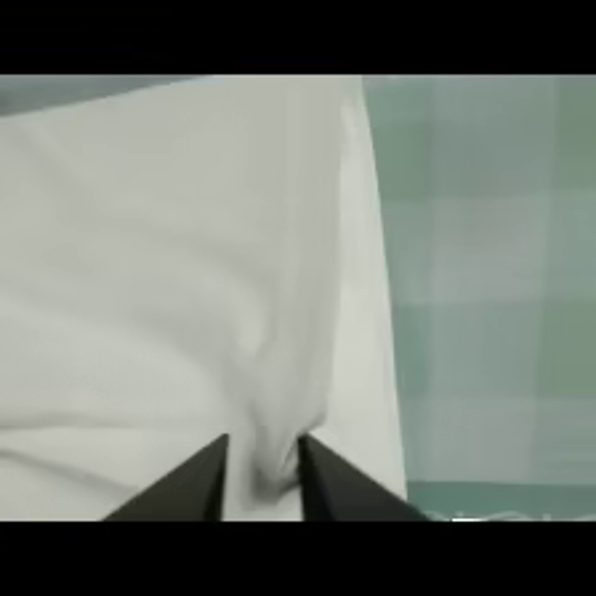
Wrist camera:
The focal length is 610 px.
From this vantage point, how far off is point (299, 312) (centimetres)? 24.6cm.
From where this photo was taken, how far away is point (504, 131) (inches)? 8.3in.
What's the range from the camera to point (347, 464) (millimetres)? 167mm.
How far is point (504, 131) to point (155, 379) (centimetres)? 16.9cm.
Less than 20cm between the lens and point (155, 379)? No.
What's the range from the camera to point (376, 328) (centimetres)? 24.3cm.
